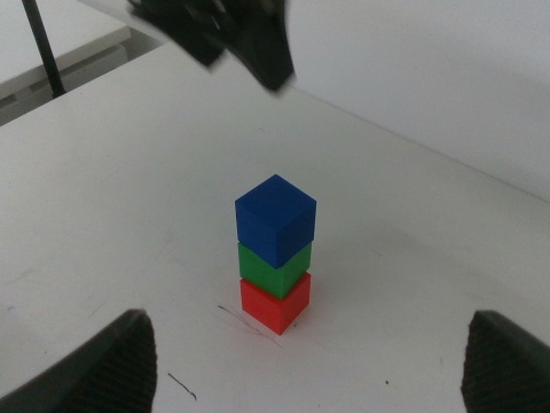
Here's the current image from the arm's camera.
Query: How far does the camera sit from the green cube seen at (276,280)?
1: 67.5 cm
2: 45.7 cm
Result: 2
Query: With respect to the gripper, is the green cube seen at (276,280) located on the left or on the right?
1: right
2: left
Result: 2
Query: What's the along-axis gap between the gripper tips and the blue cube seen at (276,210)?
1: 29.7 cm
2: 13.9 cm
3: 6.5 cm
Result: 1
Query: Should the end effector go left or right so it's aligned with the blue cube seen at (276,210)?
1: left
2: right
Result: 1
